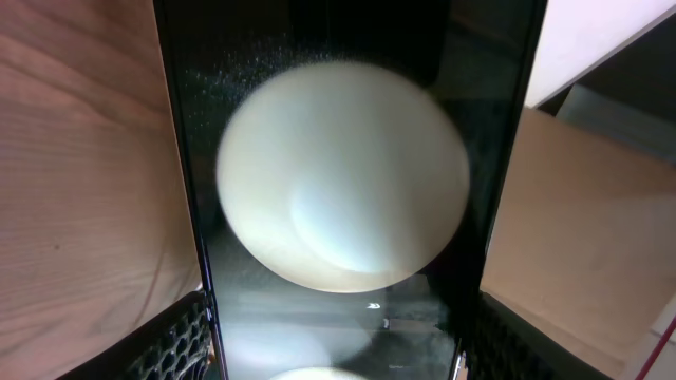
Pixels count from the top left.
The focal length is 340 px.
1. Give me the range from the camera to the phone at (349, 190). Answer in inches. Roughly is fine. Spell it out.
Three inches.
2. Tell me whether the spot at (86, 262) is closer to the camera than the spot at (320, 269).
No.
3. how far away is the spot at (574, 68) from the camera in this shot
Answer in inches. Roughly is fine. Spell it out.
Twenty-two inches.
4. Find the distance between the spot at (380, 295) and the camera. Answer in inches. Roughly is fine. Spell it out.
Three inches.
5. Find the depth of the spot at (228, 271). Answer in inches. Roughly is fine. Spell it out.
Three inches.
